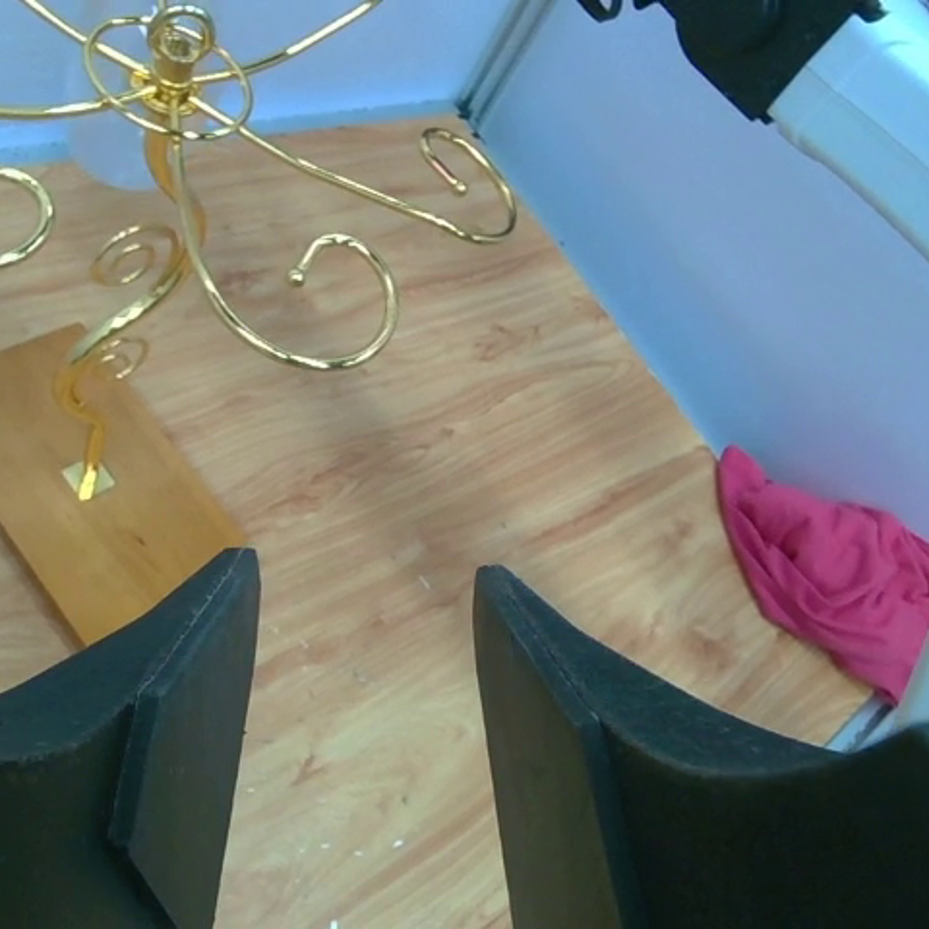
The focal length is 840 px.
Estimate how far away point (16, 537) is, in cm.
48.7
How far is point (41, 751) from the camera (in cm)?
6.2
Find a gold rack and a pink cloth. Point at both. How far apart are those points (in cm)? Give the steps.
Gold rack: pixel (161, 105), depth ≈ 28.1 cm
Pink cloth: pixel (844, 575), depth ≈ 70.0 cm
Difference across the image ≈ 51.8 cm
Depth difference = 70.0 − 28.1 = 41.9 cm
Straight-line distance = √(difference across the image² + depth difference²) = √(51.8² + 41.9²) = 66.6 cm
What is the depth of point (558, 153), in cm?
89.7
